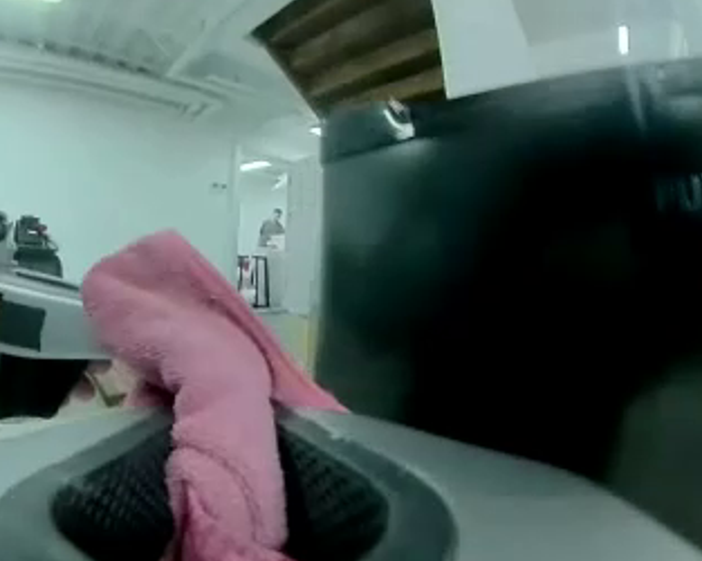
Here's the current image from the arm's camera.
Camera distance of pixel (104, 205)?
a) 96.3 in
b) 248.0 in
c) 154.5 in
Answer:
a
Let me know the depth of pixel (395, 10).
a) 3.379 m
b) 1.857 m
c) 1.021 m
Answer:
b
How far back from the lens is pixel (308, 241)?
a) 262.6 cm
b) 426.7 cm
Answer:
b
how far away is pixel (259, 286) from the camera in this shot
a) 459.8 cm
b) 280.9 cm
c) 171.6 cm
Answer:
a
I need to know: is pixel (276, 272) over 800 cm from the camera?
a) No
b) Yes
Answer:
a
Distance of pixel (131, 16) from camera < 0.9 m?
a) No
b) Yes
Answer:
a
